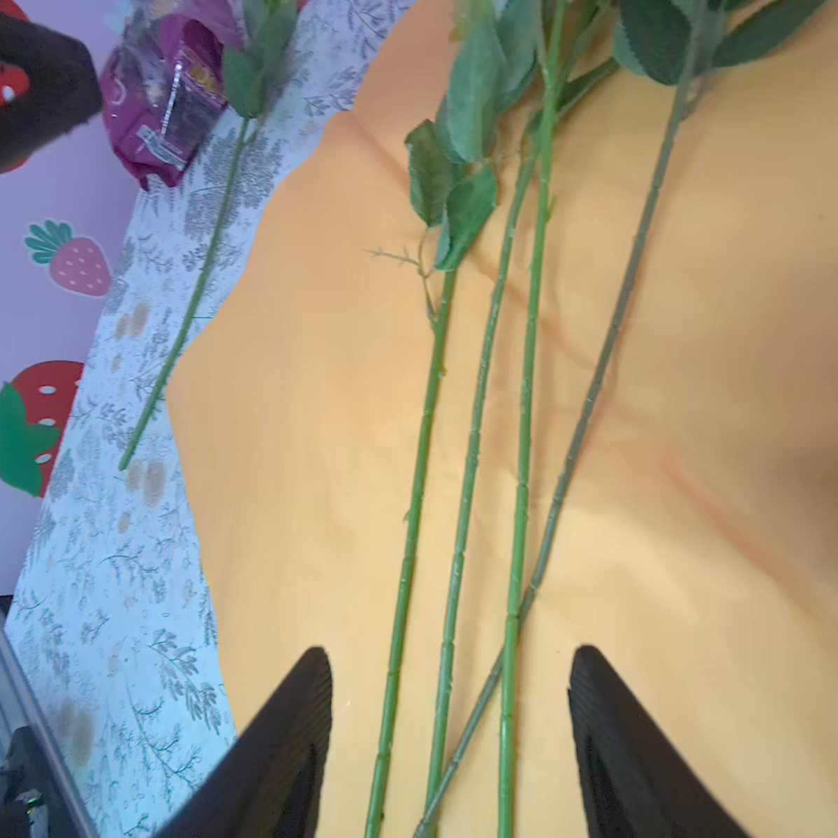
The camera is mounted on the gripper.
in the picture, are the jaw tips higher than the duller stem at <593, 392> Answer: no
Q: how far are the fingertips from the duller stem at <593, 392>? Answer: 130 millimeters
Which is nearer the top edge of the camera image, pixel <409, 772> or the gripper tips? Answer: the gripper tips
